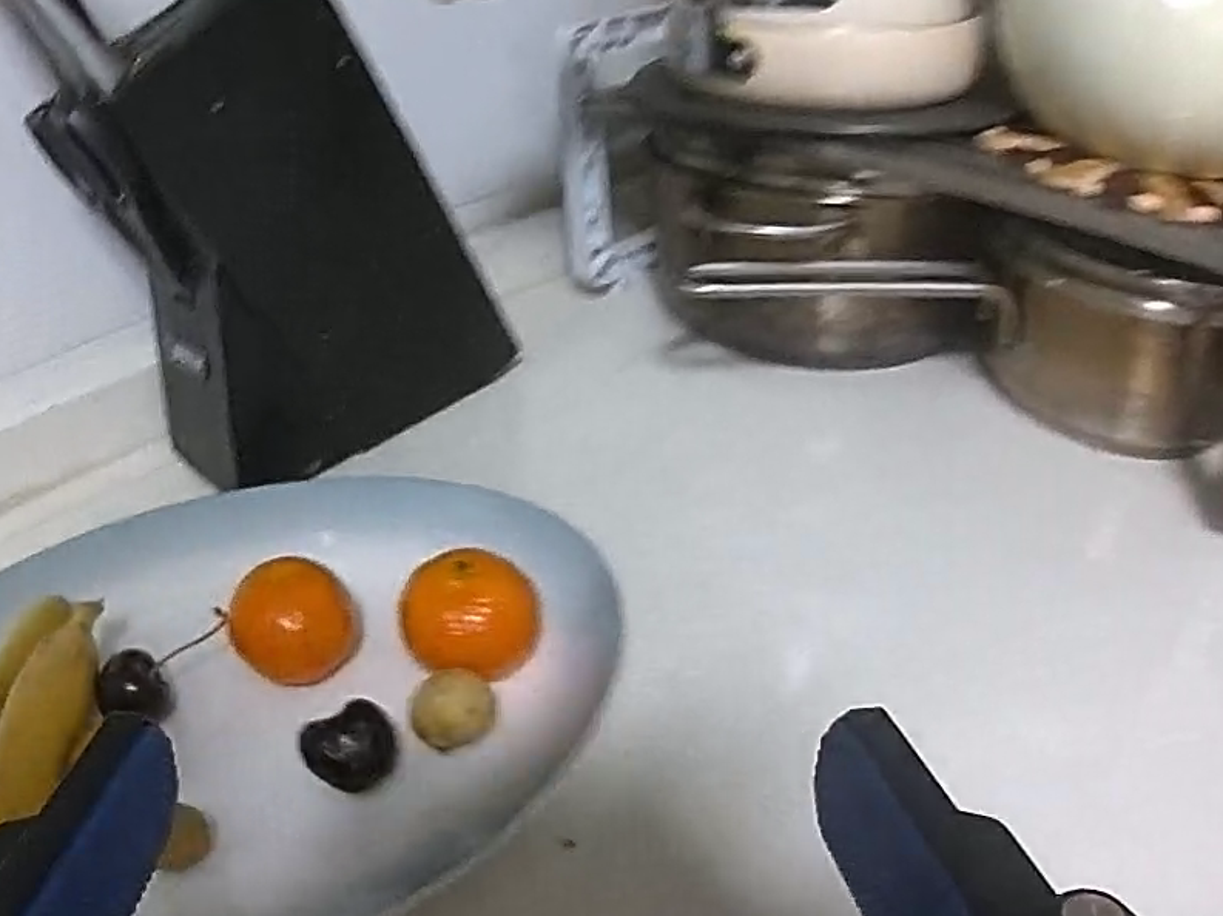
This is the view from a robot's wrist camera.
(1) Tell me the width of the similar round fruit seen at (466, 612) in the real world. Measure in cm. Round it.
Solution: 5 centimeters
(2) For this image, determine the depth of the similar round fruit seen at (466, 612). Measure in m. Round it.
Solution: 0.31 meters
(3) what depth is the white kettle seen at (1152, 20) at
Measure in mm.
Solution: 285 millimeters
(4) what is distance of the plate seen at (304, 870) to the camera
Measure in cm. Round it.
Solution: 26 centimeters
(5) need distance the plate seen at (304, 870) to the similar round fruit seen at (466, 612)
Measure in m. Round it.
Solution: 0.10 meters
